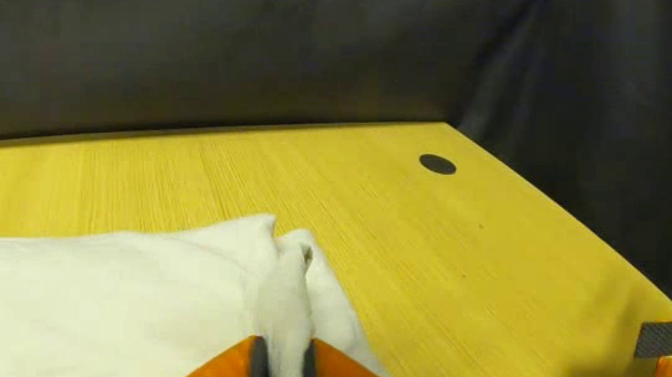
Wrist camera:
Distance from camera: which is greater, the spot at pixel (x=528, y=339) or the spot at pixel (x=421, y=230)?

the spot at pixel (x=421, y=230)

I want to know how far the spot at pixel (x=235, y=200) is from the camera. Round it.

38 centimetres

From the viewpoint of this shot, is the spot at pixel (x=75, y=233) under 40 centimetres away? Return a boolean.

true

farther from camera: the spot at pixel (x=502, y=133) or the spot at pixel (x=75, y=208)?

the spot at pixel (x=502, y=133)

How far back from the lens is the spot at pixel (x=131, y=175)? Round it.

38 centimetres

